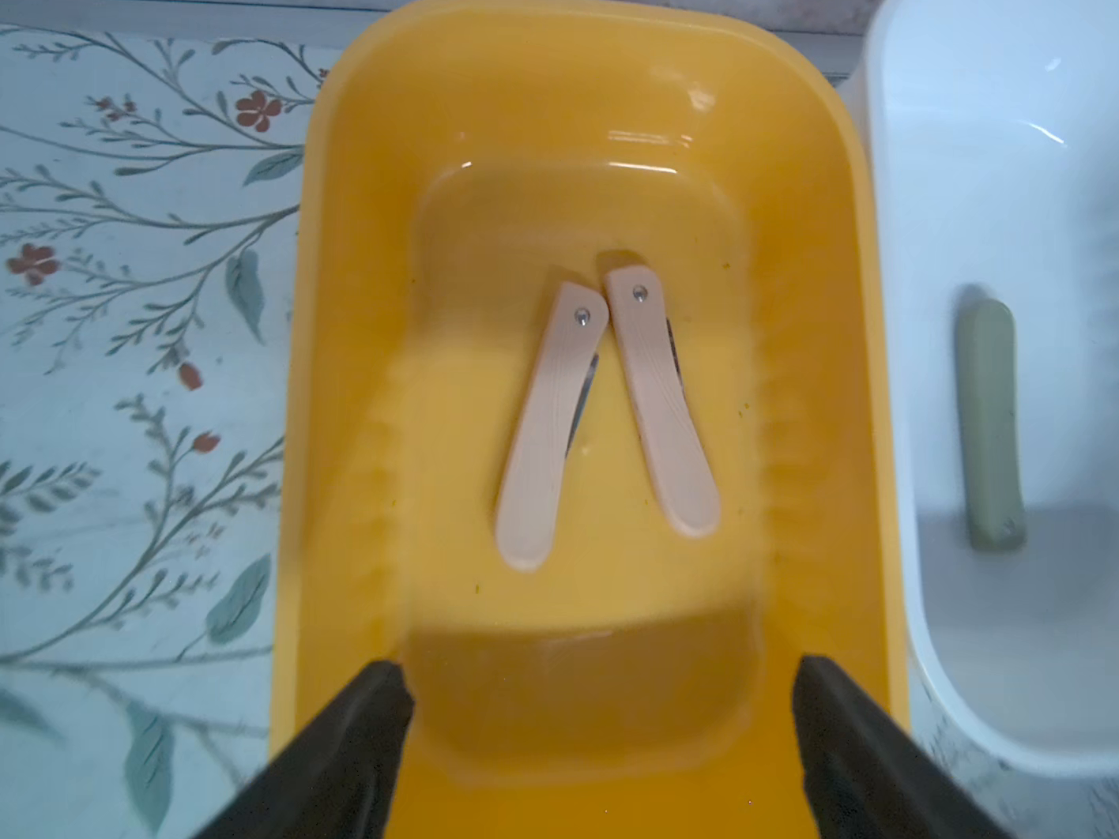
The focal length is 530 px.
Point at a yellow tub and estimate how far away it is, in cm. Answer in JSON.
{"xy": [541, 139], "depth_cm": 20.0}
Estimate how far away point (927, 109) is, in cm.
22.1
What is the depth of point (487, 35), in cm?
15.7
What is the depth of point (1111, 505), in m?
0.216
